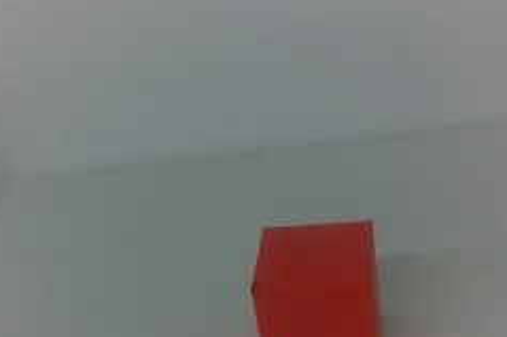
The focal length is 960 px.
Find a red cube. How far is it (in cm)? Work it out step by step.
Pixel: (315, 285)
Edges: (256, 306), (377, 298)
Span in the image = sqrt((377 - 256)^2 + (306 - 298)^2) = 121 px
True span: about 4.9 cm
Distance from the camera = focal length * true span / span in the image = 960 * 4.9 / 121 = 38.9 cm
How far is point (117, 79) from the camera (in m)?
0.609
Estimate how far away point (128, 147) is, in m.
0.633
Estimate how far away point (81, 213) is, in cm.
60.1
